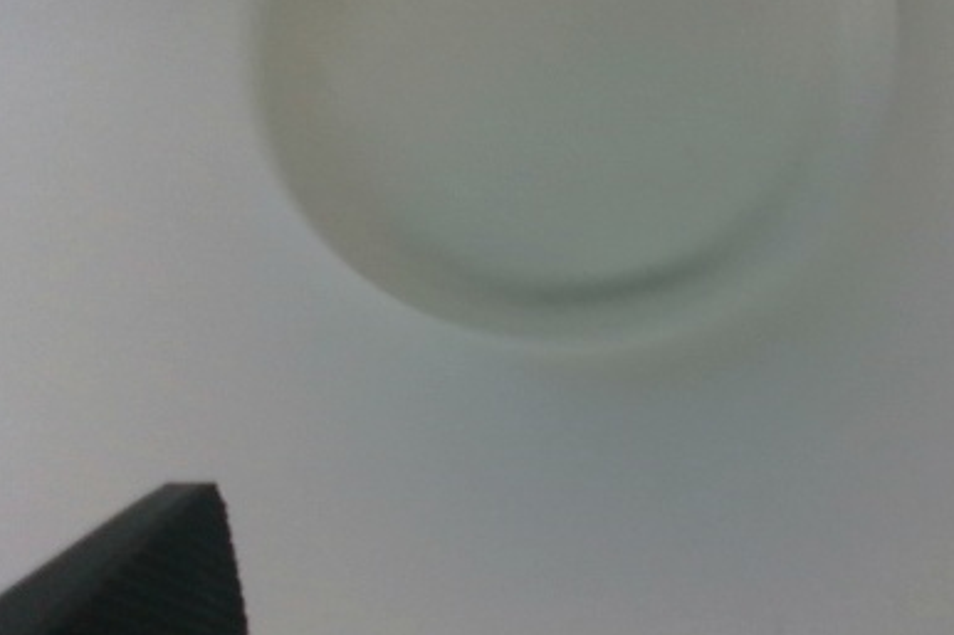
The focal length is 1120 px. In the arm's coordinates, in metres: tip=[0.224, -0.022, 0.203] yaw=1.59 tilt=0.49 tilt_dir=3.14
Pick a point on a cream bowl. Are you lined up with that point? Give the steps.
Cream bowl: at (572, 75)
Where the gripper would land: (637, 468)
Gap right in the image ≈ -0.016 m
Gap up in the image ≈ 0.118 m
Image right, in the arm's axes = (cos(yaw), sin(yaw)) = (cos(1.59), sin(1.59)) = (-0.019, 1.000)
Image up, in the arm's axes = (-sin(yaw), cos(yaw)) = (-1.000, -0.019)
Move = gap right * image right + gap up * image up = -0.016 * (-0.019, 1.000) + 0.118 * (-1.000, -0.019) = (-0.118, -0.018) m
New position = tip + move = (0.224, -0.022) + (-0.118, -0.018) = (0.106, -0.040) m
Distance to move = sqrt((-0.118)^2 + (-0.018)^2) = 0.119 m
Lined up (within 0.02 m)? 0.119 >= 0.02, so no
